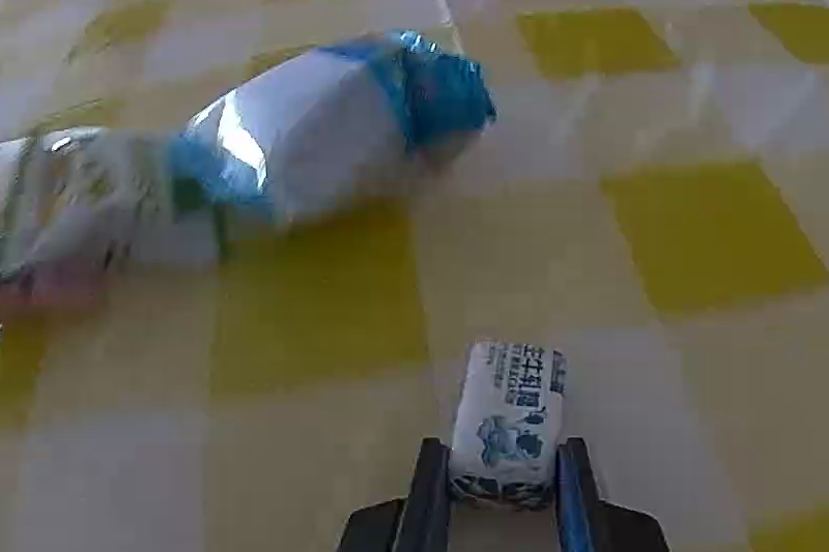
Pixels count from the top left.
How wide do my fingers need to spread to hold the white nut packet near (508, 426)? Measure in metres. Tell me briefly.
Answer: To fit around the white nut packet near (508, 426), the fingers should spread 0.02 m.
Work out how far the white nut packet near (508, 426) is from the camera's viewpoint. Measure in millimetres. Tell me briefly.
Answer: The white nut packet near (508, 426) has a depth from the camera of 120 mm.
